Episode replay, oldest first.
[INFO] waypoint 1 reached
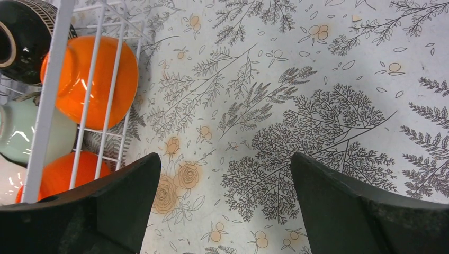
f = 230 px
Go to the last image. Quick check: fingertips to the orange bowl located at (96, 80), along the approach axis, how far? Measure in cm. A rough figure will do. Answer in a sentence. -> The orange bowl located at (96, 80) is 10 cm ahead.
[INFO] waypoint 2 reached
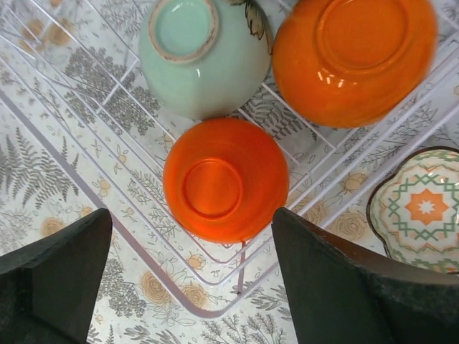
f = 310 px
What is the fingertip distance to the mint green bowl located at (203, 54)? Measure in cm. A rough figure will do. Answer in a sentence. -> It measures 13 cm.
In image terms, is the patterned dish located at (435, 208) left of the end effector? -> No.
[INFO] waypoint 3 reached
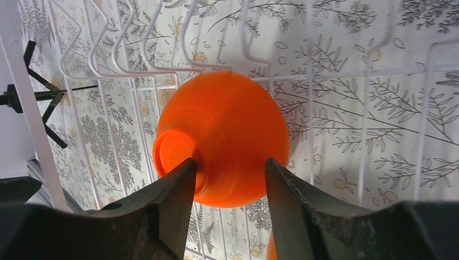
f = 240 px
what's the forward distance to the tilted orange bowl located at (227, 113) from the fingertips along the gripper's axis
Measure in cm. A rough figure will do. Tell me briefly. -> The tilted orange bowl located at (227, 113): 2 cm.
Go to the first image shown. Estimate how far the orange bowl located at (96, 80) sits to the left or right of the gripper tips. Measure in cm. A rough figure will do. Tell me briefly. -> Roughly 13 cm to the left.
